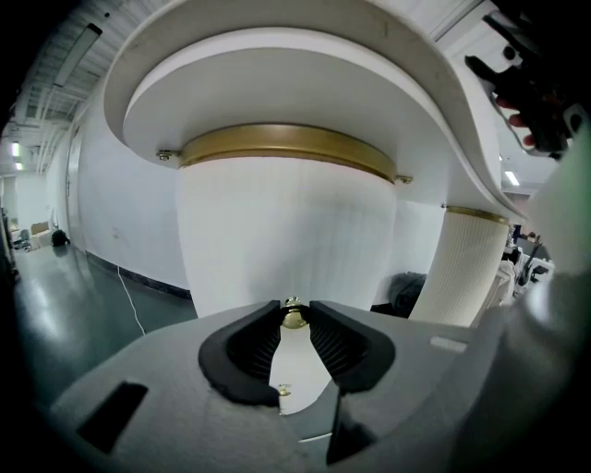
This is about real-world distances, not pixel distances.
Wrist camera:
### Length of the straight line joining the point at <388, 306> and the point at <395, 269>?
It's about 244mm.

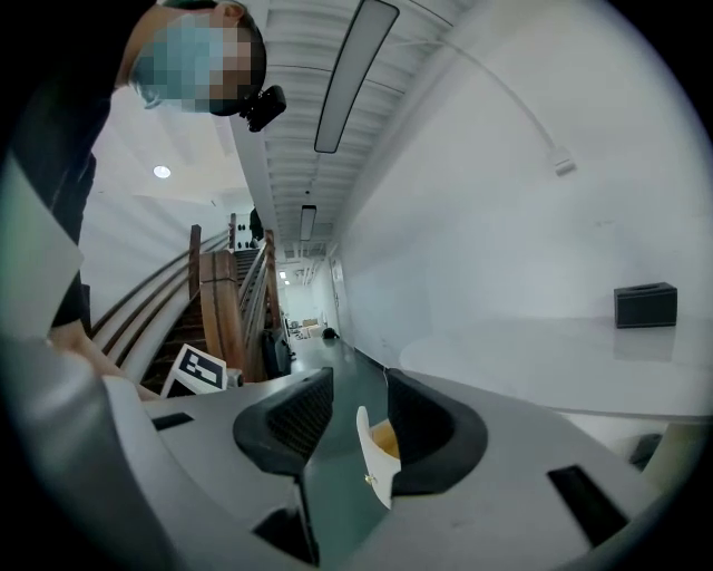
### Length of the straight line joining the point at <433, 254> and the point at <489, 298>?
It's about 469mm.

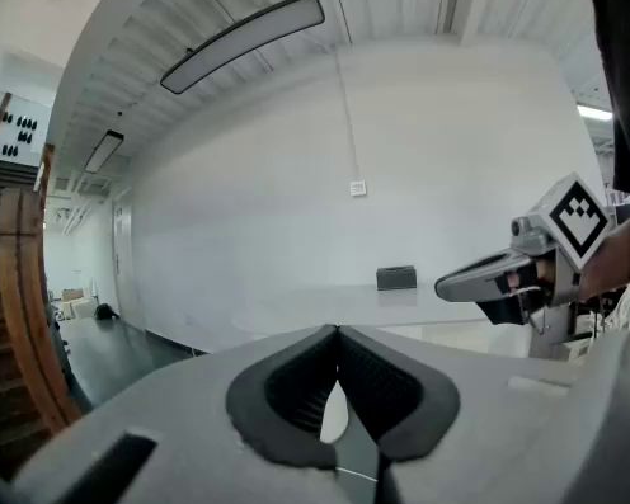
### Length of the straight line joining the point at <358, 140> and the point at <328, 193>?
It's about 410mm.

